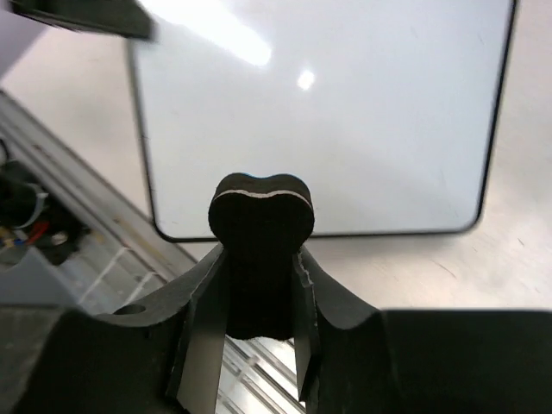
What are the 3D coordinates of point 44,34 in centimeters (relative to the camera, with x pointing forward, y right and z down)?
(60.9, -42.2, -32.3)

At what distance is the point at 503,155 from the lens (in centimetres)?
35.9

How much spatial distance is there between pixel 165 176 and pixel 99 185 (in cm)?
25.9

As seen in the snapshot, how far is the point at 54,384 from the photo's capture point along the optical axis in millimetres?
34

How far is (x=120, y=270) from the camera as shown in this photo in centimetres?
43.5

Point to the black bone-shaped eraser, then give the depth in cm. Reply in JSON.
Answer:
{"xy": [260, 236], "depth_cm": 12.8}

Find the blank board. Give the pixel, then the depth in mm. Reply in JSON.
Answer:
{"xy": [318, 111], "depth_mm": 260}

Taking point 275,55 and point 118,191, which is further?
point 118,191

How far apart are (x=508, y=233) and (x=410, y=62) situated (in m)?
0.211

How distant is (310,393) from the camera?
7.1 cm

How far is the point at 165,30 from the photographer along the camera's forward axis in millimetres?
251

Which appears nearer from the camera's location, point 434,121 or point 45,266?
point 434,121

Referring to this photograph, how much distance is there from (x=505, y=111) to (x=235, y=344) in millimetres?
396

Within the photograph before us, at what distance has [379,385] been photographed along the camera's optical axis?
0.031 m

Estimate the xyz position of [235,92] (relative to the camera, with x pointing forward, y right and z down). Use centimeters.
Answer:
(26.1, -3.1, -9.2)

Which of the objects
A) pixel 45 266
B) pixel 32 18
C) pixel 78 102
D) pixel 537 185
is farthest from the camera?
pixel 78 102

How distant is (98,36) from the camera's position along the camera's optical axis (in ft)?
1.877

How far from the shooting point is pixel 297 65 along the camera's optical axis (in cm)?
24.9

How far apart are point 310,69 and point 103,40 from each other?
0.483 m
